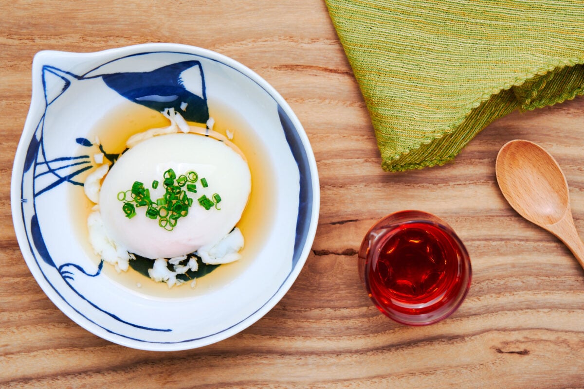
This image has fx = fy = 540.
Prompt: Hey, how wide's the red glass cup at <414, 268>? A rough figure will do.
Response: 5cm

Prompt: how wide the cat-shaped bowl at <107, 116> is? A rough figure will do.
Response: 13cm

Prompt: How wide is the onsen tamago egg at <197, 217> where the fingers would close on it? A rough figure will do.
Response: 5cm

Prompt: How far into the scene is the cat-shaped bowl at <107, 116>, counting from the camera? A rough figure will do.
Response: 24cm

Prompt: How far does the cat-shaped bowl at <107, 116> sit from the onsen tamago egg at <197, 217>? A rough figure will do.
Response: 6cm

